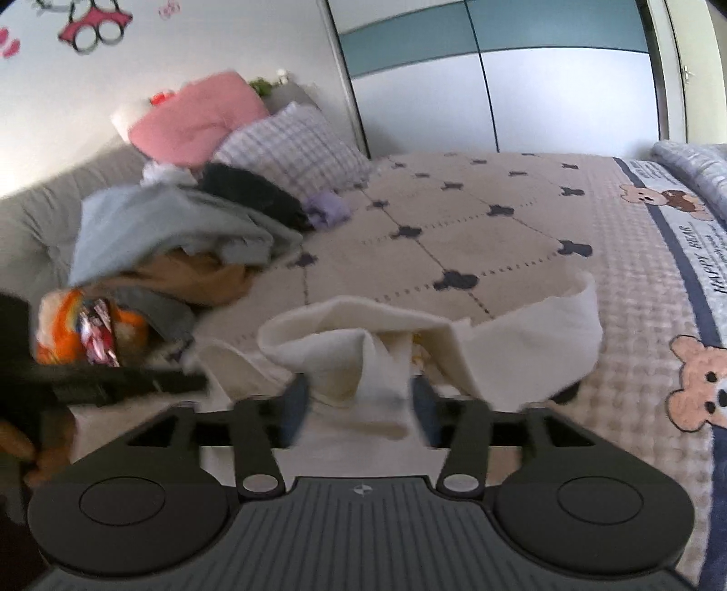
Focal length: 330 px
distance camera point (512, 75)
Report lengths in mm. 1236 mm
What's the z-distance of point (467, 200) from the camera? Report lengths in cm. 71.7 cm
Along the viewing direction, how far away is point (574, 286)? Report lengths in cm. 37.0 cm
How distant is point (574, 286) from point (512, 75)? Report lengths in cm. 145.0 cm
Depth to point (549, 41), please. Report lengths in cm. 102.4 cm
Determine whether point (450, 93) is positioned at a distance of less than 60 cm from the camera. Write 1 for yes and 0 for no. 0
